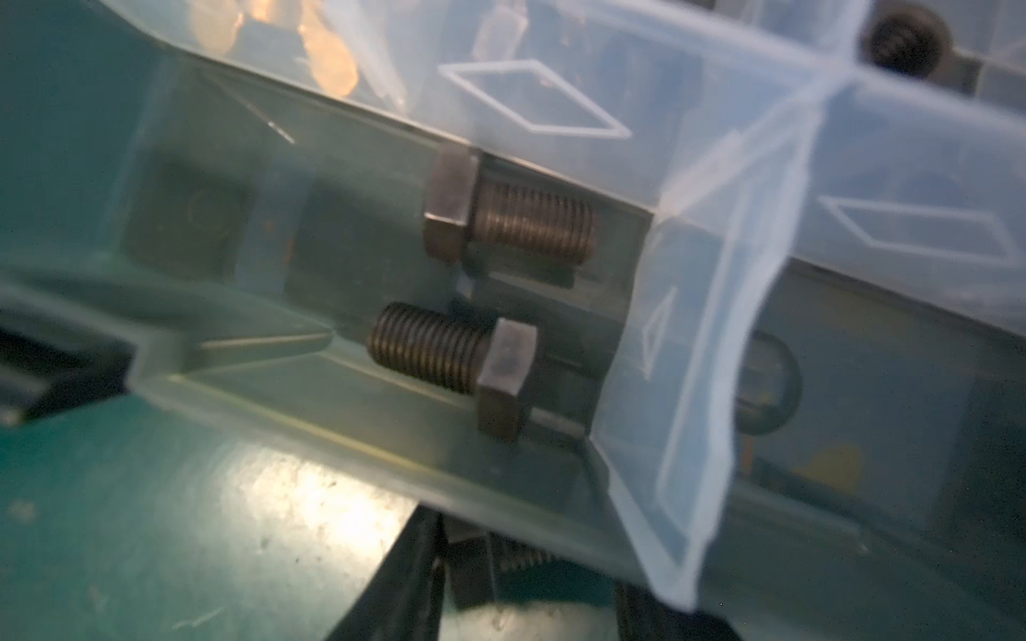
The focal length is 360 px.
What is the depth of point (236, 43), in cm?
9.5
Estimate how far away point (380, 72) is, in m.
0.083
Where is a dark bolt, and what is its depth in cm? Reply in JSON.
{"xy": [475, 208], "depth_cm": 8.3}
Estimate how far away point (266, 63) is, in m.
0.098
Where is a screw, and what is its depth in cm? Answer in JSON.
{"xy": [906, 43], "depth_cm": 9.1}
